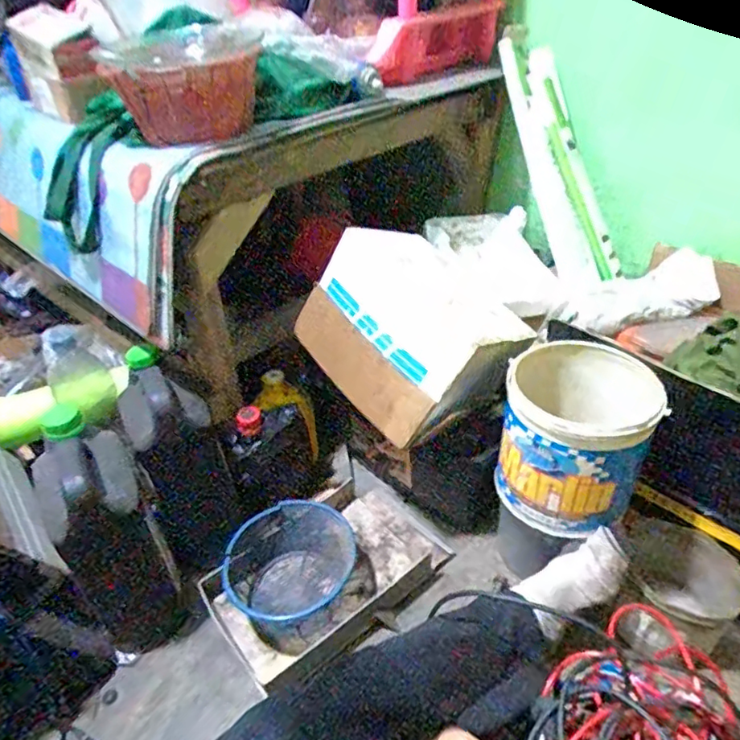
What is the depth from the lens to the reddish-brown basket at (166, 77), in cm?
68.8
